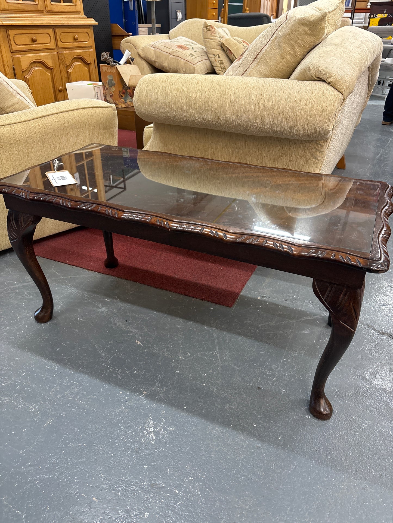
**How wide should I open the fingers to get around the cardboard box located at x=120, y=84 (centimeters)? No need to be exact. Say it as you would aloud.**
twenty-seven centimetres

